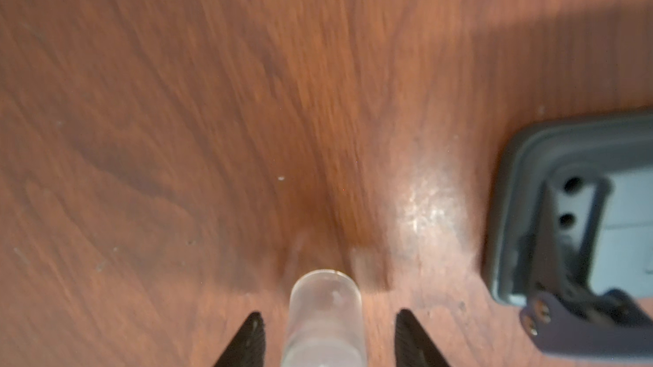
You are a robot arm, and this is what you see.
To center the gripper on the grey-blue hole punch at (649, 236), go left or right?
right
how far from the translucent cap at (324, 337) are the gripper tips right now
~1.2 cm
Which way in the onboard image, up or down, gets the tool pointing at the grey-blue hole punch at (649, 236)?
up
